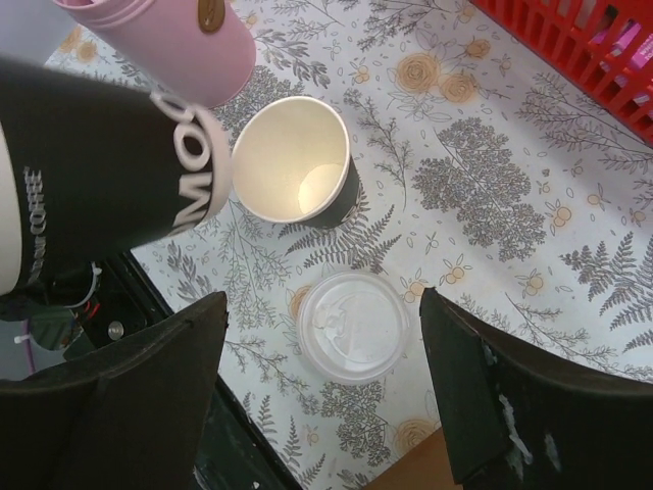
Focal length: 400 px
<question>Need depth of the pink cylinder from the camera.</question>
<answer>I'd say 12.6 inches.</answer>
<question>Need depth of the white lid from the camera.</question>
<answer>I'd say 13.2 inches.</answer>
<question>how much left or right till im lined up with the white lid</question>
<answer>I'd say 0.9 inches right.</answer>
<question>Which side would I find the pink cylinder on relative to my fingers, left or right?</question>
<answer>Left.</answer>
